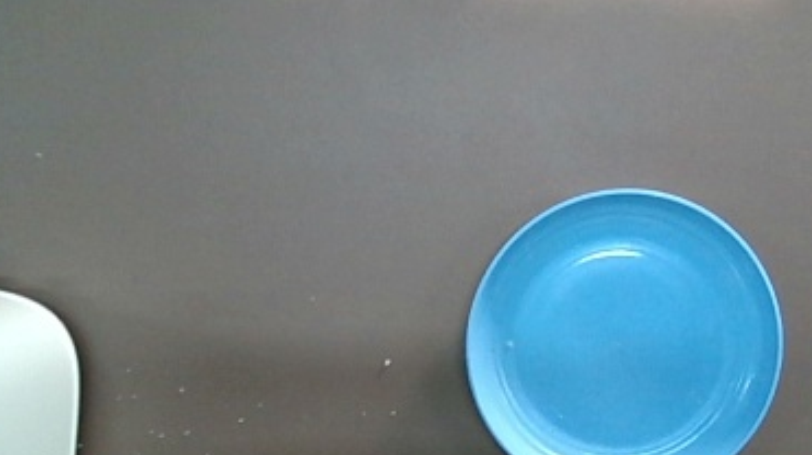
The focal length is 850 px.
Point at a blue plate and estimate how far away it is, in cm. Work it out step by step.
Pixel: (622, 342)
Opposite edges: (467, 345), (782, 345)
Apparent size = 782 − 467 = 315 px
Actual size ≈ 19.7 cm
Distance = focal length × actual size ÷ apparent size = 850 × 19.7 ÷ 315 = 53.2 cm
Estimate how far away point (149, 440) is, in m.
0.554
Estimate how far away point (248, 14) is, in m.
0.531
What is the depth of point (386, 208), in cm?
54.3
